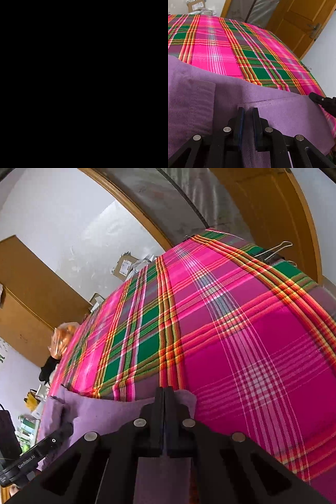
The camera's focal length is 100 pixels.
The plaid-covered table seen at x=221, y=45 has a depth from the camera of 23.5 cm.
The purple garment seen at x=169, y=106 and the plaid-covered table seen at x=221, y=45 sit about 20.0 cm from each other.
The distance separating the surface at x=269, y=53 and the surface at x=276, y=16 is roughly 143.2 cm.
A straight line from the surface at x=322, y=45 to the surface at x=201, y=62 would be 117.7 cm long.
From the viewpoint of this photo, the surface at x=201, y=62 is 16.8 cm away.
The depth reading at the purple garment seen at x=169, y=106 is 8.0 cm.
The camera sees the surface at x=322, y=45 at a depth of 83.4 cm.
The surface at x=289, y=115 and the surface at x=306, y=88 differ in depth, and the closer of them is the surface at x=289, y=115.
